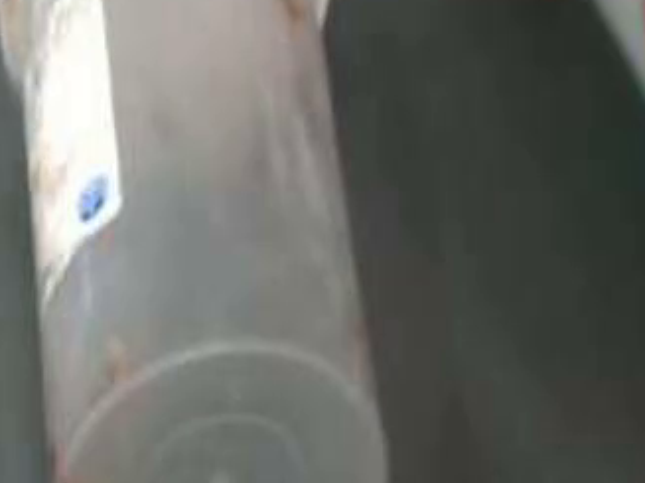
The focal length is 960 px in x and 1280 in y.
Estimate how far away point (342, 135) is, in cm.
28.3
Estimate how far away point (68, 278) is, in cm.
17.1
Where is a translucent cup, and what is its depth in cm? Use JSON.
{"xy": [219, 452], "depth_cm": 16.1}
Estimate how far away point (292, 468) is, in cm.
16.5
